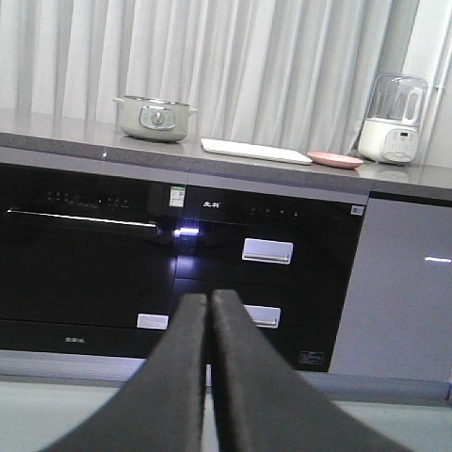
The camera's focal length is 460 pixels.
Prompt: How long is the white blender physically? No need to be exact.
Response: About 1 ft.

Prompt: Ranking the white blender and the round pink plate by distance from the camera, which comes out farther?
Response: The white blender.

Prompt: Exceeds 1.4 ft in width: the white blender? Reply YES or NO.
Response: NO.

Prompt: teleop here, will the pot fit between the pads at 0.3 ft open? Reply YES or NO.
Response: NO.

